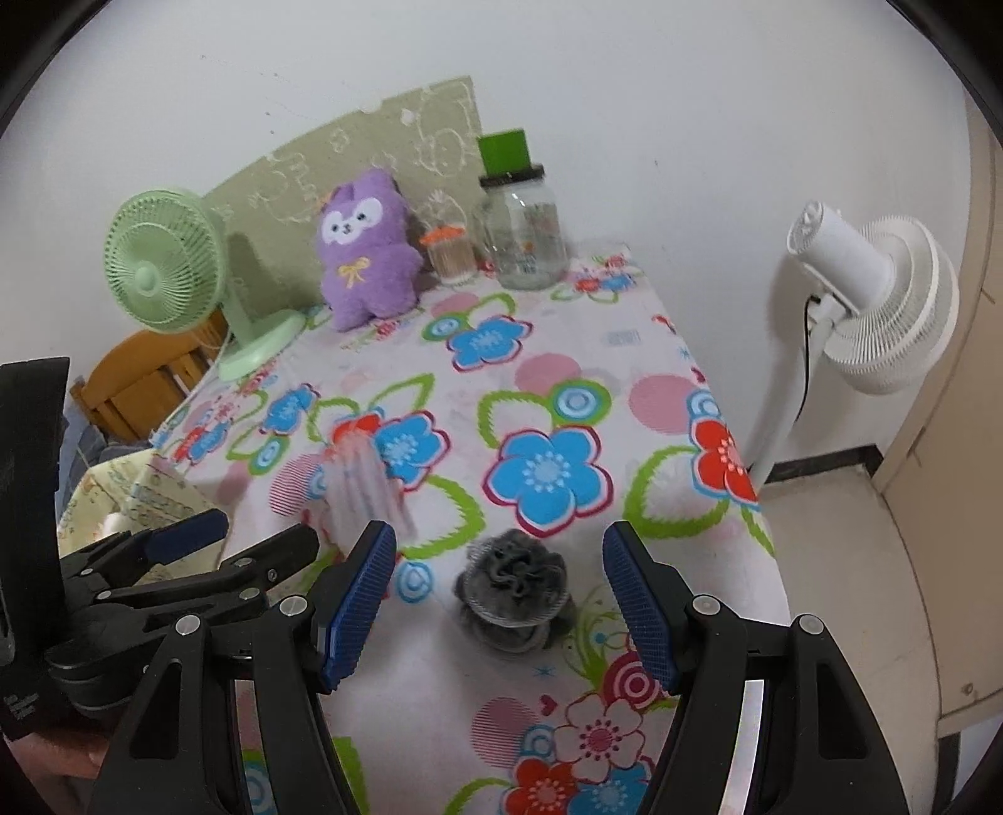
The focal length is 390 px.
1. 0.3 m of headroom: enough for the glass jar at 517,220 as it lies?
yep
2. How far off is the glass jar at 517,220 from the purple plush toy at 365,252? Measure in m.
about 0.189 m
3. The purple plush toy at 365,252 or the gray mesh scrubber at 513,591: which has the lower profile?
the gray mesh scrubber
